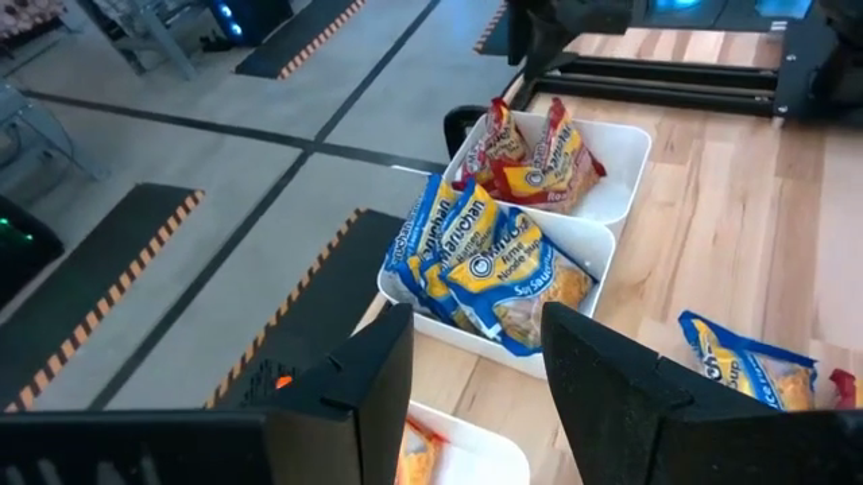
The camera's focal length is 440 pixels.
With respect to the gripper tips, the lateral displacement of the blue packet seen at [757, 368] is 23.6 cm right.
Per the wrist feed, pointing the jaws at the blue packet seen at [757, 368] needs a move down.
